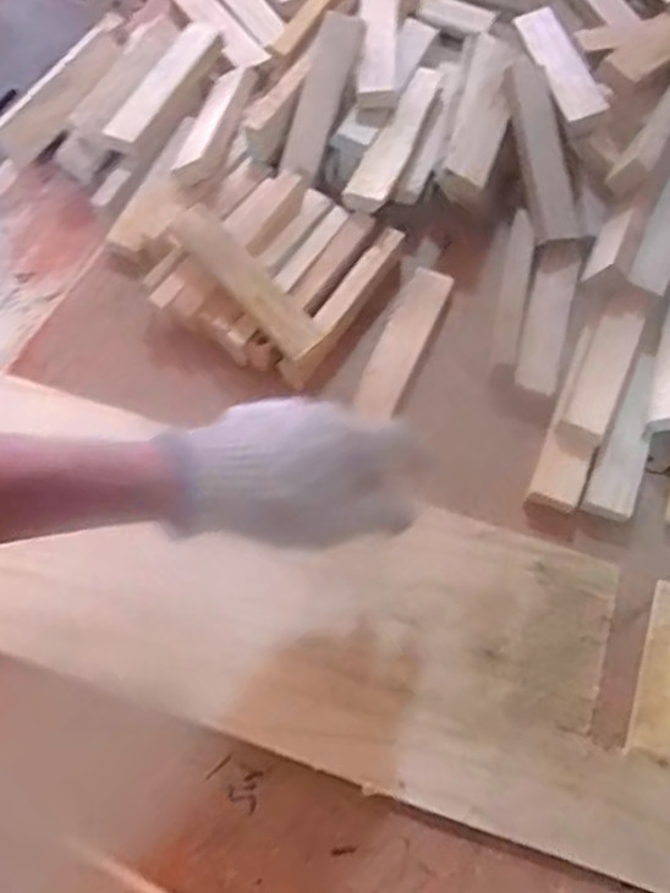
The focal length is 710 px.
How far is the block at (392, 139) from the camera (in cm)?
62.9
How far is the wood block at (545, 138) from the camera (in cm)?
61.6
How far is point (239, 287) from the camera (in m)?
0.56
